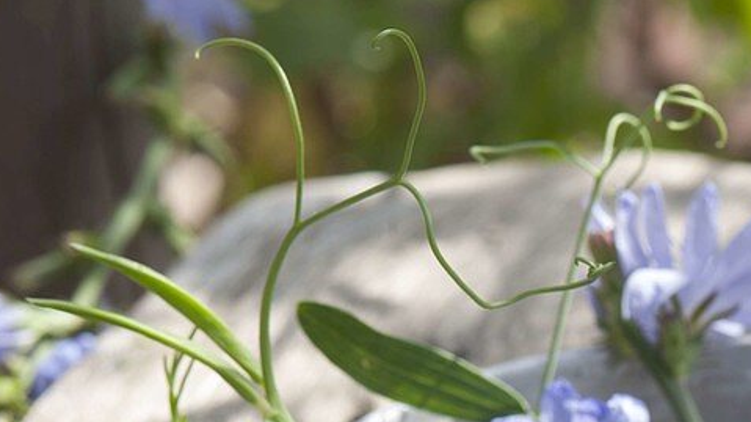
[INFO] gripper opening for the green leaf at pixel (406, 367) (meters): 0.009
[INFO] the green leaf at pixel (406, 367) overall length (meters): 0.036
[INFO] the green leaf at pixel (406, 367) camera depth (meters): 0.417
